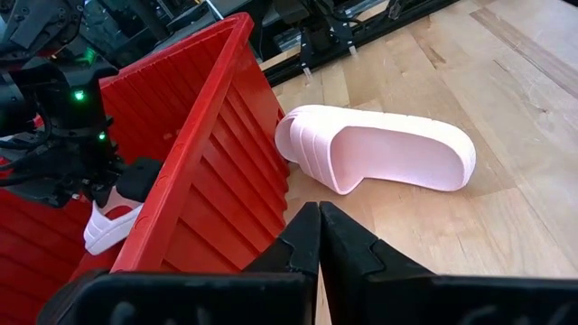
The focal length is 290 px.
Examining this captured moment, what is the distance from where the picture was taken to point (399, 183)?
351 mm

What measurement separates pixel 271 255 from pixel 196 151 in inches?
6.66

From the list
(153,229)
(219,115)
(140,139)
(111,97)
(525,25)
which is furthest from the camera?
(140,139)

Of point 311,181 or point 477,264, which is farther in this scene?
point 311,181

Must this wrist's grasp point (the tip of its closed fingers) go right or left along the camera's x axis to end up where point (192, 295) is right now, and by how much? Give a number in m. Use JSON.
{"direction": "left", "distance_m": 0.022}

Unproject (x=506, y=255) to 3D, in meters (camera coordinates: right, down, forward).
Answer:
(0.186, 0.078, 0.250)

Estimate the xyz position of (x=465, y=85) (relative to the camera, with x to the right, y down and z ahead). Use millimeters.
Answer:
(245, -113, 407)

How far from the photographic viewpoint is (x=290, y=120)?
1.254 ft

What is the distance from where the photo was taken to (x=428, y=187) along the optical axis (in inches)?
12.64

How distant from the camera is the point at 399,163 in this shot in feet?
1.07

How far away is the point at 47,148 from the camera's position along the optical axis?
0.987 ft

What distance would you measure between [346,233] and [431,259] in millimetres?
242

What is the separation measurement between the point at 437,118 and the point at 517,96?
0.300ft

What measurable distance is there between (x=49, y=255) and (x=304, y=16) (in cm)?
62.3

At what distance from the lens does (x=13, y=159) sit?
0.29m

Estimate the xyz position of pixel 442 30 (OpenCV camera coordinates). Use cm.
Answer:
(27.6, -24.8, 53.2)

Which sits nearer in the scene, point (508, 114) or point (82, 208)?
point (508, 114)

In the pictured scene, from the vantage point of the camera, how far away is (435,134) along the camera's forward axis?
27.4 centimetres

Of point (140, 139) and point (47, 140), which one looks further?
point (140, 139)

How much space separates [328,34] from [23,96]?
531 mm

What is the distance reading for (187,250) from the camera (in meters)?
0.20

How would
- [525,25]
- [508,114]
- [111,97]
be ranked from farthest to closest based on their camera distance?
[111,97] → [525,25] → [508,114]

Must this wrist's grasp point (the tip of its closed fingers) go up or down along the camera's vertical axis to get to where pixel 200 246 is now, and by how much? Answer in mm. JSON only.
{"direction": "down", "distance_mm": 40}

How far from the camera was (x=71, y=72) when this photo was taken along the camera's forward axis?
290mm

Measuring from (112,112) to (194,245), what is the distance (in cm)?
47.2

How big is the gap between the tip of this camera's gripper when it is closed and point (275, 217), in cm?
26.3

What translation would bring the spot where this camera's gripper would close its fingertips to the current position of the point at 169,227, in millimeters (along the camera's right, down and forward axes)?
(-82, 18, 63)
